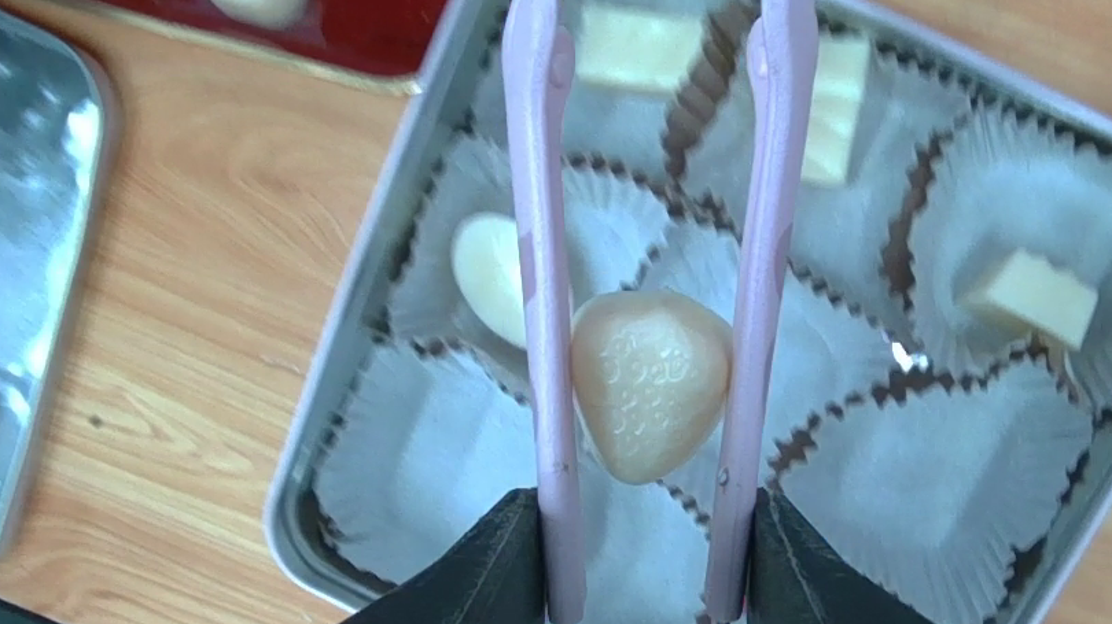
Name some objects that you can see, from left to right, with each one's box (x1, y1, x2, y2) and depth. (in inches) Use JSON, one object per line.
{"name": "white paper liner", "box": [314, 341, 535, 584], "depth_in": 10.4}
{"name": "white paper liner", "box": [389, 136, 670, 396], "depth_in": 8.9}
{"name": "white rectangular chocolate", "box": [575, 3, 707, 93], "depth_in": 8.9}
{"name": "white paper liner", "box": [641, 229, 895, 514], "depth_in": 8.7}
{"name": "white paper liner", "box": [684, 52, 971, 332], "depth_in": 8.8}
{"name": "white rectangular chocolate", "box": [800, 34, 872, 187], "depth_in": 8.1}
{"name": "white rectangular chocolate", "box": [960, 250, 1098, 351], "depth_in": 8.4}

